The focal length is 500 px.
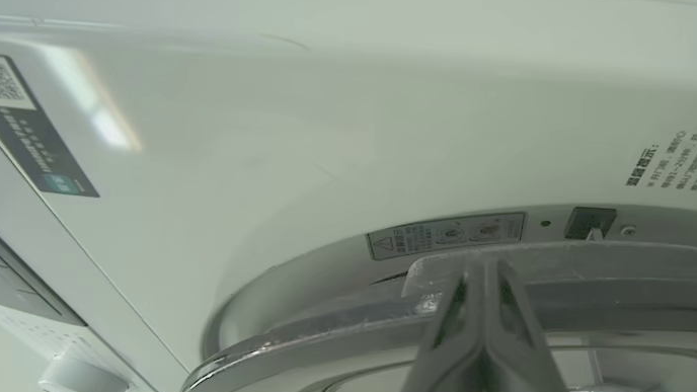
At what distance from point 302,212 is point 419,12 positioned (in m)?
0.084

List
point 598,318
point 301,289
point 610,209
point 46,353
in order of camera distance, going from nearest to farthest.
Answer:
1. point 598,318
2. point 610,209
3. point 301,289
4. point 46,353

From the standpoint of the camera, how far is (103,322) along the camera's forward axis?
11.25 inches

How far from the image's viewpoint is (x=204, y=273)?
233 mm

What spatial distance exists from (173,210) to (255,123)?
0.059 meters

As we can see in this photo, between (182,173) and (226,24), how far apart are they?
0.190 feet

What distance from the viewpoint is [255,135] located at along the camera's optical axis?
6.37 inches

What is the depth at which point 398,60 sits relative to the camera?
0.135m

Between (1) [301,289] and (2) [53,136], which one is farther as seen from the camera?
(1) [301,289]

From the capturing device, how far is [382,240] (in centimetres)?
19.7

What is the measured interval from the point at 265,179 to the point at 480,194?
0.237 feet

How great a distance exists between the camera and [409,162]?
0.528 ft

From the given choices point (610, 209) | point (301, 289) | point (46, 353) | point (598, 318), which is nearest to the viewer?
point (598, 318)

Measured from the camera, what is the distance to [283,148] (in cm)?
16.5

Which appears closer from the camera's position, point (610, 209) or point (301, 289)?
point (610, 209)

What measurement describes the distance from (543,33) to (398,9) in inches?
1.61

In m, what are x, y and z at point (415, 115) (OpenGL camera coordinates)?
(0.019, 0.023, -0.145)

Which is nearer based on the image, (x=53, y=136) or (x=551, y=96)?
(x=551, y=96)

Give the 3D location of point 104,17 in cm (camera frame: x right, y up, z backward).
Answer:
(-6.0, 4.5, -14.4)

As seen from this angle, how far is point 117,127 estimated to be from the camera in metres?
0.166

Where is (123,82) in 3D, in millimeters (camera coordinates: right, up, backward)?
(-59, 30, -151)

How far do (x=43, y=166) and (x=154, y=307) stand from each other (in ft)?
0.330

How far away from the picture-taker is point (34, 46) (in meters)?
0.146
